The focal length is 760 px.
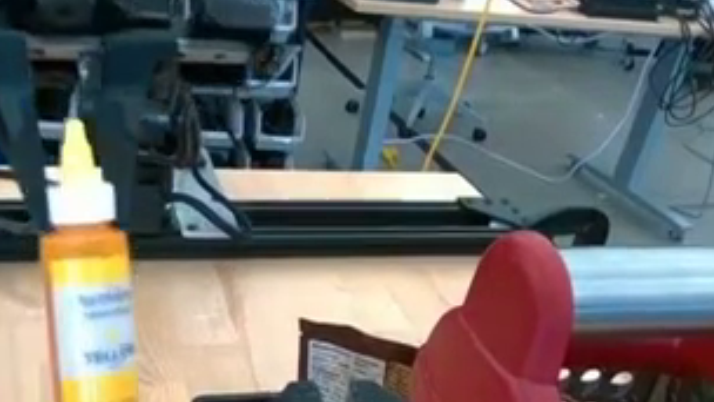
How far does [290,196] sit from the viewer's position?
2.464 feet

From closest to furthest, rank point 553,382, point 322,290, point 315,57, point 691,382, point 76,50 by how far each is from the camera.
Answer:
point 553,382 → point 691,382 → point 76,50 → point 322,290 → point 315,57

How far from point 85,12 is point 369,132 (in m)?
2.36

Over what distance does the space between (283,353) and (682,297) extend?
36.6 centimetres

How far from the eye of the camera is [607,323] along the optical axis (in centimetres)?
20.0

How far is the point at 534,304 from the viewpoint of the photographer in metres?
0.19

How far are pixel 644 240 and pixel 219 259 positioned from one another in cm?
252.7

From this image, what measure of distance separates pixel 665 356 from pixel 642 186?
3211mm

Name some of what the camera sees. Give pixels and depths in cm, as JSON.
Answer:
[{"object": "yellow squeeze bottle", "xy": [90, 325], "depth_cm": 28.7}]

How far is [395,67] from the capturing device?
100.50 inches

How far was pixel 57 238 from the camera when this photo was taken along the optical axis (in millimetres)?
283

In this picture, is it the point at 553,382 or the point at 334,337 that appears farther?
the point at 334,337

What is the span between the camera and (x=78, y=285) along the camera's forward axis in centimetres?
28.5

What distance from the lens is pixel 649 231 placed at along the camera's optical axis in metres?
2.97

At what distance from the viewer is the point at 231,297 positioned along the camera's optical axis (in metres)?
0.59

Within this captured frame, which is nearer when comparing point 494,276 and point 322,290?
point 494,276

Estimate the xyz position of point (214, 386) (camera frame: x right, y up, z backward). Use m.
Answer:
(-0.095, -0.124, -0.490)

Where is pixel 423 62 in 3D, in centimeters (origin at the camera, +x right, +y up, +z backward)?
(28.9, 62.9, -368.0)
